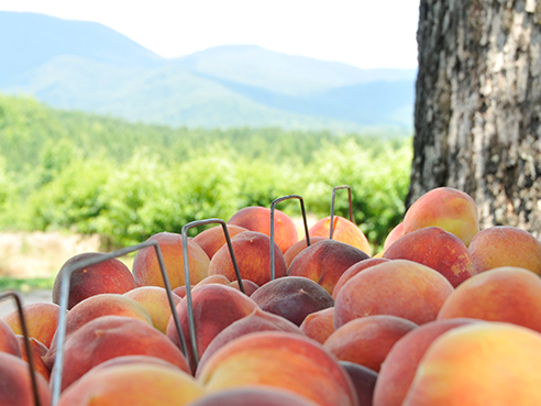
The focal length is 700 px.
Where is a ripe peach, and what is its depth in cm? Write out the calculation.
Position in the image: (393, 293)
Endpoints: (334, 299), (452, 286)
Span in pixels = √((452 − 334)² + (299 − 286)²) = 119 px
True span ≈ 7.3 cm
Depth = focal length × true span / span in pixels = 700 × 7.3 / 119 = 42.9 cm
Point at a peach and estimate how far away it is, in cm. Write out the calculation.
Position in the image: (114, 346)
Endpoints: (64, 351), (169, 340)
Span in pixels = √((169 − 64)² + (351 − 340)²) = 106 px
True span ≈ 6.4 cm
Depth = focal length × true span / span in pixels = 700 × 6.4 / 106 = 42.3 cm
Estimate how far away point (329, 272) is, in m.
0.48
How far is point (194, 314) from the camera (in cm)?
44.2
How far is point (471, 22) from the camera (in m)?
0.61
